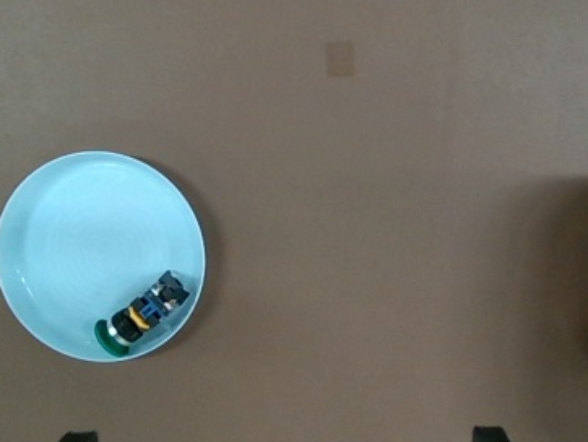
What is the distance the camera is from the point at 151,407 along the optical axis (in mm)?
590

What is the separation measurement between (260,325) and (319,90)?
21.5 centimetres

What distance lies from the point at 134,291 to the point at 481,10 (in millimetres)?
389

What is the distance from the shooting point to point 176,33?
542mm

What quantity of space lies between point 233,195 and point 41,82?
0.195 m

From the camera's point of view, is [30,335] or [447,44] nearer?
[447,44]

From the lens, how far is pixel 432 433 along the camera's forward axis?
1.870 feet

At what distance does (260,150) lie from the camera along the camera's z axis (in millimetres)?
549

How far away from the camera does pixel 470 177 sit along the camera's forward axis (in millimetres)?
536

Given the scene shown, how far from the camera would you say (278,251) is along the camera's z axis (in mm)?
560

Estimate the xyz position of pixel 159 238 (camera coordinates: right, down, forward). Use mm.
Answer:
(-118, 15, 566)

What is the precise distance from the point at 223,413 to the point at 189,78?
0.302 metres

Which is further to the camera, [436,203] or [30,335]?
[30,335]

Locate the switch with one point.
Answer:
[142, 317]

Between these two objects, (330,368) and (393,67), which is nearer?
(393,67)

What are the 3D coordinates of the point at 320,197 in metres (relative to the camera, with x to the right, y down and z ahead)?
(0.024, -0.021, 0.550)

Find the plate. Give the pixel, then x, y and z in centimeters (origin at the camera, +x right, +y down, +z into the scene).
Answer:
(103, 254), at (-17.0, 2.9, 57.3)

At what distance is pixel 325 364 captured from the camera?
1.870 feet

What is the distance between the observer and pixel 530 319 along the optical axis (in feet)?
1.799
